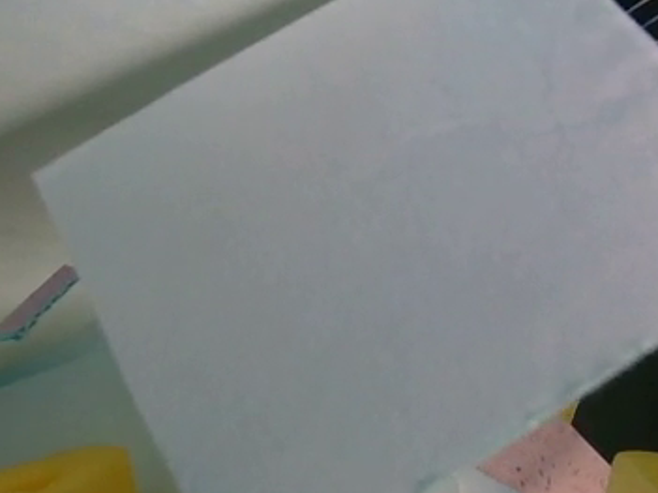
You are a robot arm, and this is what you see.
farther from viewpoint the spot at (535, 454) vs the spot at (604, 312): the spot at (535, 454)
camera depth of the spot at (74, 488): 80 mm
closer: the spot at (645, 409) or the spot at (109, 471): the spot at (109, 471)
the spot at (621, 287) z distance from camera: 58 mm
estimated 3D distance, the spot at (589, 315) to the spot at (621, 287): 4 mm
